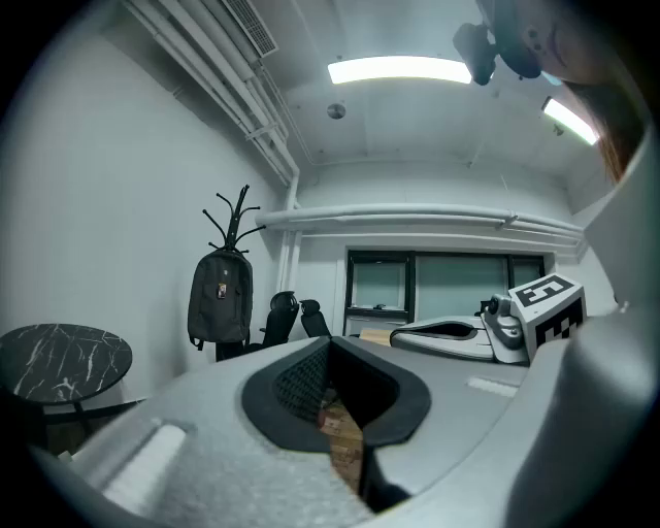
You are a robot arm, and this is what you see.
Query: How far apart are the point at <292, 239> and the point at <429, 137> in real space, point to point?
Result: 2.49 meters.
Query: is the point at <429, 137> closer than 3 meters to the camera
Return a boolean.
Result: True
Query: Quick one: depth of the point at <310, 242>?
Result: 2.21 meters.
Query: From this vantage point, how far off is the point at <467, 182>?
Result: 1.65 meters.
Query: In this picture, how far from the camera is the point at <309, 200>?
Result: 2.13 meters.
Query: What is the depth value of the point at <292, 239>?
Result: 2.16 meters.
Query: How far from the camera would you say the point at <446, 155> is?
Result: 1.82 meters.
